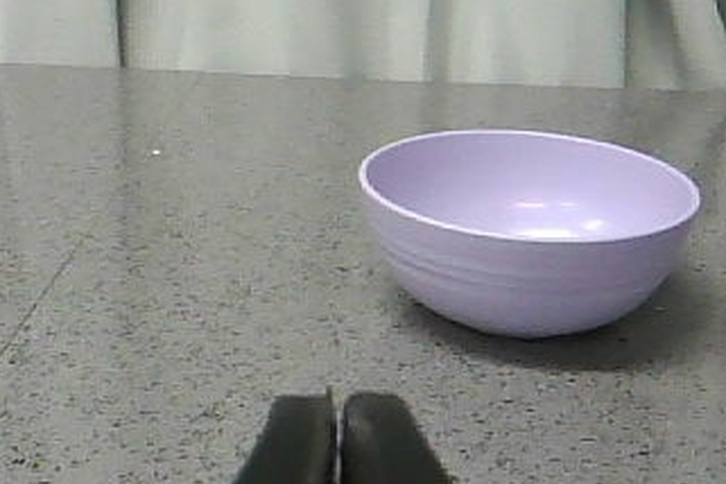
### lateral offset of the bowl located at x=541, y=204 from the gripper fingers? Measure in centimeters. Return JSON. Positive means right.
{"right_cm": 9.5}

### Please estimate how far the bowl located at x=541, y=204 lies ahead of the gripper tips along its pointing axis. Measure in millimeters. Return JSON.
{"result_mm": 369}

